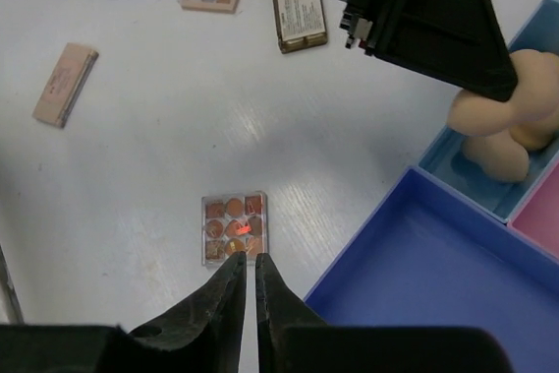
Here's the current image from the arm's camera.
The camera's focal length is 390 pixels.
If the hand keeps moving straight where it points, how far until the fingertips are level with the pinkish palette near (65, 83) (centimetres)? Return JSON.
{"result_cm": 34.1}
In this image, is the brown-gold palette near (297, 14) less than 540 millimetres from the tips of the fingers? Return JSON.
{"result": true}
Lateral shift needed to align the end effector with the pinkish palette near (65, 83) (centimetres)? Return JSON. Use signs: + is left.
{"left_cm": 24.2}
